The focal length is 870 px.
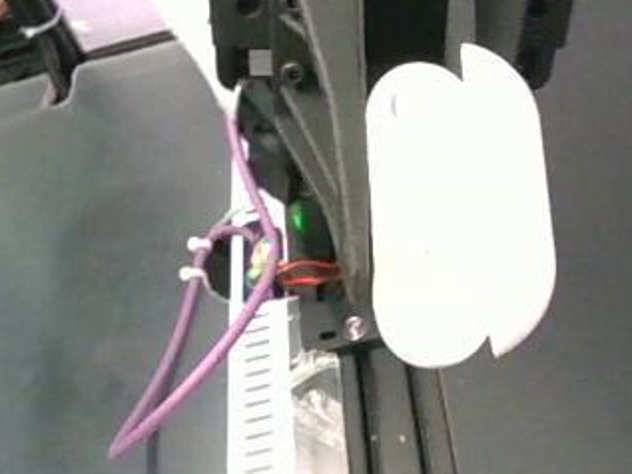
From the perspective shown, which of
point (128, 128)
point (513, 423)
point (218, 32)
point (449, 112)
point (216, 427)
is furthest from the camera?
point (128, 128)

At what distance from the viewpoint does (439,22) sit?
228 mm

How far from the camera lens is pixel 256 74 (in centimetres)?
25.7

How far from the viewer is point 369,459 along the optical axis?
482 millimetres

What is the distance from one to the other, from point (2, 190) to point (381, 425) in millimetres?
411

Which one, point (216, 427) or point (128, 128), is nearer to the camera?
point (216, 427)

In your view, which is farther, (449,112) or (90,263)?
(90,263)

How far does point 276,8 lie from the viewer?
0.22 metres

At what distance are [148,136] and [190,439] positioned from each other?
0.30 meters

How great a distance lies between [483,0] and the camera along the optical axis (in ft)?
0.65

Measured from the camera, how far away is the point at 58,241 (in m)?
0.68

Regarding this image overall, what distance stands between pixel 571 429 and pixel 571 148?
0.22 meters

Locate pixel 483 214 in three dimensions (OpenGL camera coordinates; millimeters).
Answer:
(34, 5, -173)

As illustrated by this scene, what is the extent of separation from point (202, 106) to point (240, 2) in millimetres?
514

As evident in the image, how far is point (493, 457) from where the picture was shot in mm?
461

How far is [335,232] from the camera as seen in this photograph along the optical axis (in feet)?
0.68

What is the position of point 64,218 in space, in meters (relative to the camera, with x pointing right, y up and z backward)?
(-0.192, 0.015, -0.693)

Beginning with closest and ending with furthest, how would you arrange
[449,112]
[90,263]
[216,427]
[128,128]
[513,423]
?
[449,112] → [513,423] → [216,427] → [90,263] → [128,128]

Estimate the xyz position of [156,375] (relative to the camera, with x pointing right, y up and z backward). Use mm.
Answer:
(-96, -85, -546)

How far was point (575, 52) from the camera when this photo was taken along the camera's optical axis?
656mm

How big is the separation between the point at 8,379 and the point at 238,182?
207mm

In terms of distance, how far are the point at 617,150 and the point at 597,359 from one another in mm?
170
